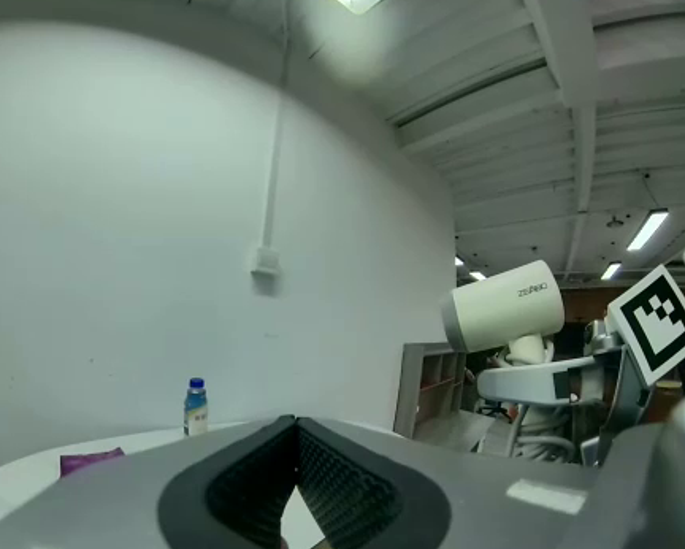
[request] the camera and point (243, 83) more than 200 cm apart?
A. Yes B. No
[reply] B. No
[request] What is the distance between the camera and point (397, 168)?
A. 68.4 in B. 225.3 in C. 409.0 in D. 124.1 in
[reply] A. 68.4 in
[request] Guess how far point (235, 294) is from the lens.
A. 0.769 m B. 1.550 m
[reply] A. 0.769 m
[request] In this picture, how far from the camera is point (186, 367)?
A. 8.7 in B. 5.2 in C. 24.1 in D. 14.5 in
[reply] C. 24.1 in
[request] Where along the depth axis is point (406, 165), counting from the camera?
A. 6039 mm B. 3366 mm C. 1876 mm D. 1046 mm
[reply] C. 1876 mm
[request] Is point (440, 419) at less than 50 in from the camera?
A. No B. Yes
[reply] A. No
